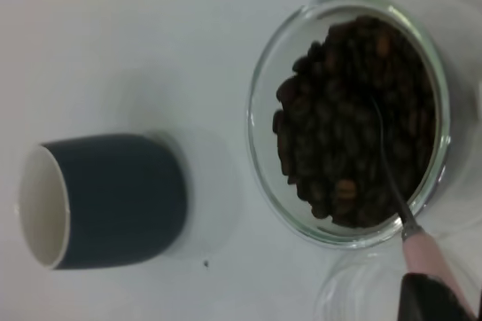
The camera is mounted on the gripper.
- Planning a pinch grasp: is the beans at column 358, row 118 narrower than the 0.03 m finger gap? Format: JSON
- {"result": false}
